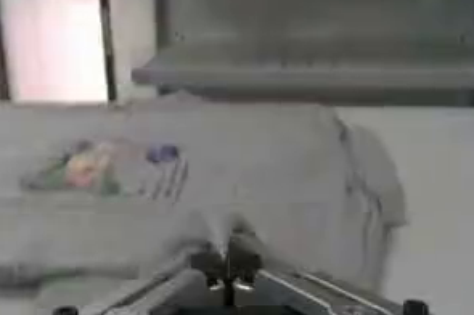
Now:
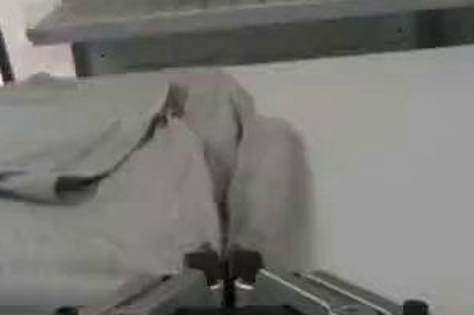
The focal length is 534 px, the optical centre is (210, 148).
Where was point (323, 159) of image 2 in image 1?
[405, 167]
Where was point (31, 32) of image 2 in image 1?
[134, 73]
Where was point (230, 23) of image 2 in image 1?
[307, 83]
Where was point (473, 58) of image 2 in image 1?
out of view
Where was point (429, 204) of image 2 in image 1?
out of view
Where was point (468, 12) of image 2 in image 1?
out of view
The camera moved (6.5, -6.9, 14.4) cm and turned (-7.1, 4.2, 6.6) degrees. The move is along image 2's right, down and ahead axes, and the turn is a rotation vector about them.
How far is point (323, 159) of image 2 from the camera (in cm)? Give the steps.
Same point in image 1: (405, 167)
Lens distortion: small
Corrected for the turn = (405, 167) rotated by (7.1, -4.2, -6.6) degrees = (360, 81)
Disparity in y = 81 − 159 = -78 px
Pixels from centre = 81 − 148 = -67 px
Depth = (focal length × move down − pixels from centre × move ahead) ÷ disparity = (534 × (-6.9) − (-67) × 14.4) ÷ (-78) = (-3684.6 − (-964.8)) ÷ (-78) = -2719.8 ÷ (-78) = 34.9 cm
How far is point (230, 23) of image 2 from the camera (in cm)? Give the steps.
Same point in image 1: (307, 83)
Lens distortion: small
Corrected for the turn = (307, 83) rotated by (7.1, -4.2, -6.6) degrees = (257, 7)
Disparity in x = 257 − 230 = 27 px
Pixels from centre = 257 − 210 = 47 px
Depth = (focal length × move right − pixels from centre × move ahead) ÷ disparity = (534 × 6.5 − 47 × 14.4) ÷ 27 = (3471 − 676.8) ÷ 27 = 2794.2 ÷ 27 = 103.5 cm
